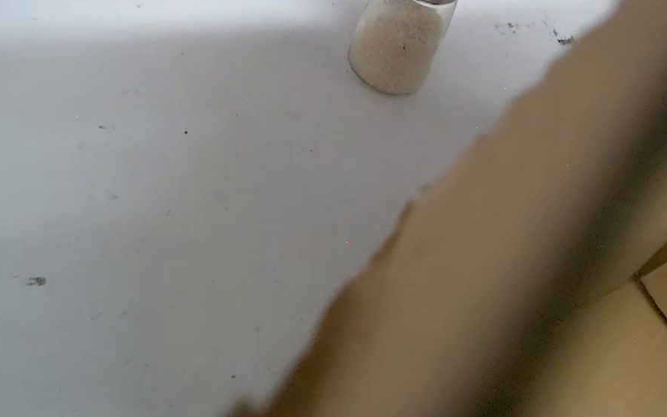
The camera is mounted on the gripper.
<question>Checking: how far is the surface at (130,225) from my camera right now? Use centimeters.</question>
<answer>26.5 centimeters.</answer>
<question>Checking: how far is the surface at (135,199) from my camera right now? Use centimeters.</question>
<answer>27.3 centimeters.</answer>
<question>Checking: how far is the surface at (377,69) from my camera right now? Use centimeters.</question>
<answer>34.4 centimeters.</answer>
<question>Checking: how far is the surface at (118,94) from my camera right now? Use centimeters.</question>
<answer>30.0 centimeters.</answer>
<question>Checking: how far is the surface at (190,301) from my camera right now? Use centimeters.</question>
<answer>25.5 centimeters.</answer>
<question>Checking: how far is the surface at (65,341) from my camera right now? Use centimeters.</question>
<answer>23.4 centimeters.</answer>
